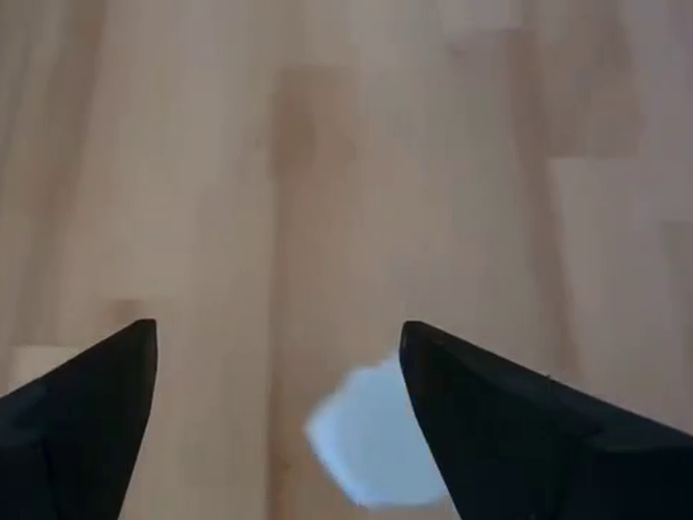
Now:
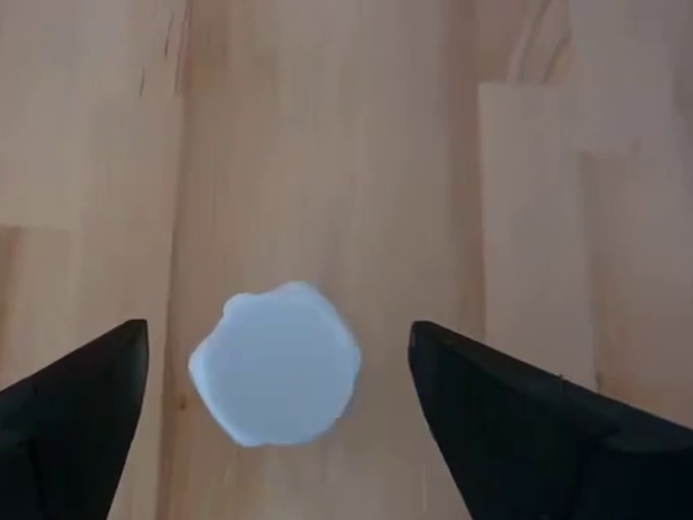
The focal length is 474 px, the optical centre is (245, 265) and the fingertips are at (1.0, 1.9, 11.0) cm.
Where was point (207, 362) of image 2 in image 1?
[332, 426]
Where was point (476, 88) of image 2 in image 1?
[547, 162]
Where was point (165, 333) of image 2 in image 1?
[270, 398]
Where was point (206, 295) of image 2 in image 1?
[306, 363]
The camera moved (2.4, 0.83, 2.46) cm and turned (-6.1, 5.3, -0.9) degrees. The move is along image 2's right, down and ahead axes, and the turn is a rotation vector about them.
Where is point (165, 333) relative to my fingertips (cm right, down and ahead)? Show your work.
In image 1: (270, 398)
Lens distortion: small
Without the rotation = (270, 398) rotated by (6.1, -5.3, 0.9) degrees = (224, 345)
Parallax in x = 224 - 165 = 59 px
Pixels from centre = 224 - 245 = -21 px
Depth = (focal length · move right - pixels from centre · move ahead) / parallax = (474 · 2.4 - (-21) · 2.46) / 59 = (1137.6 - (-51.66)) / 59 = 1189.26 / 59 = 20.2 cm
Right of the camera = (x - centre x) · depth / focal length = (165 - 245) · 20.2 / 474 = -3.4 cm
Down from the camera = (y - centre y) · depth / focal length = (333 - 265) · 20.2 / 474 = 2.9 cm
Offset = (right, down, depth) - fingertips = (-3.4, 2.9, 20.2) - (1.0, 1.9, 11.0) = (-4.4, 1.0, 9.2) cm
Between the fingers? no
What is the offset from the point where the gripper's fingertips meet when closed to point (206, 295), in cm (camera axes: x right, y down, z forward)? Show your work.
In image 1: (306, 363)
Lens distortion: small
Without the rotation = (306, 363) rotated by (6.1, -5.3, 0.9) degrees = (260, 311)
Parallax in x = 260 - 206 = 54 px
Pixels from centre = 260 - 245 = 15 px
Depth = (focal length · move right - pixels from centre · move ahead) / parallax = (474 · 2.4 - 15 · 2.46) / 54 = (1137.6 - 36.9) / 54 = 1100.7 / 54 = 20.4 cm
Right of the camera = (x - centre x) · depth / focal length = (206 - 245) · 20.4 / 474 = -1.7 cm
Down from the camera = (y - centre y) · depth / focal length = (295 - 265) · 20.4 / 474 = 1.3 cm
Offset = (right, down, depth) - fingertips = (-1.7, 1.3, 20.4) - (1.0, 1.9, 11.0) = (-2.7, -0.6, 9.4) cm
Between the fingers? no
